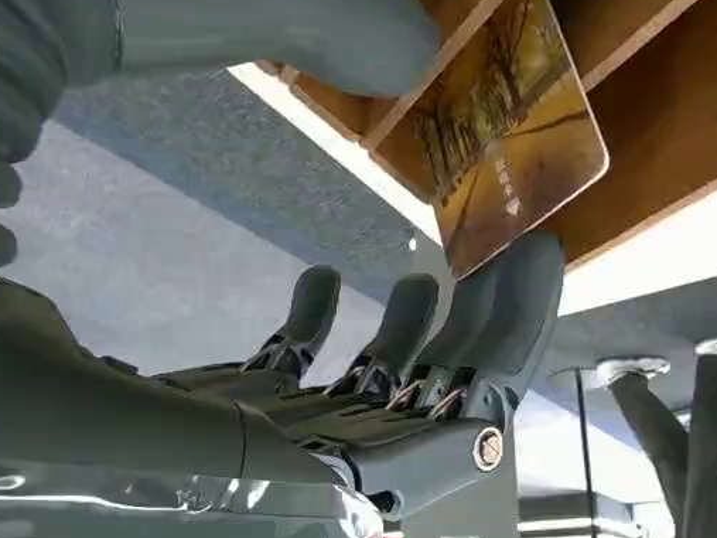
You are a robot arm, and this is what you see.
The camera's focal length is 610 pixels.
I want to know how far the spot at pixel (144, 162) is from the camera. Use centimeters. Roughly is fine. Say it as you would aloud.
One hundred fifty-two centimetres.
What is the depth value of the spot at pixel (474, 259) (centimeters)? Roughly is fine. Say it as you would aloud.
Fifteen centimetres.
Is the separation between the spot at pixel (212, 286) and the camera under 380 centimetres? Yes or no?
Yes.
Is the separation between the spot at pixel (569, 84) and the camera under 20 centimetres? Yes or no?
Yes.
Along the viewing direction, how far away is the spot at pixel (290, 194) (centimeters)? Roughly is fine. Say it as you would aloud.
One hundred sixty-one centimetres.
